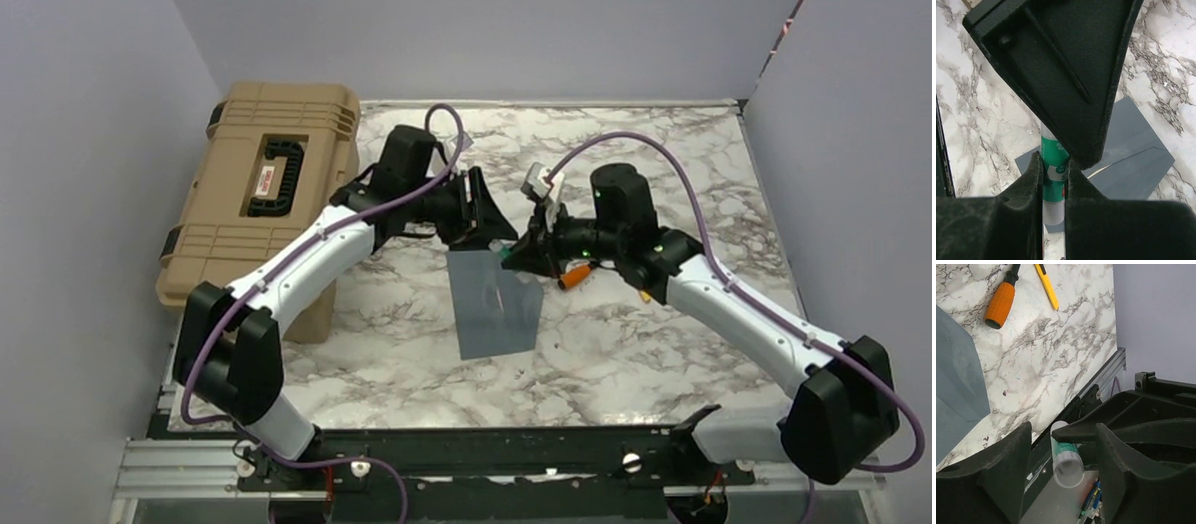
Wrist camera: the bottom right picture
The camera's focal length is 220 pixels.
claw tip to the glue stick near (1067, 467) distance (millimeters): 26
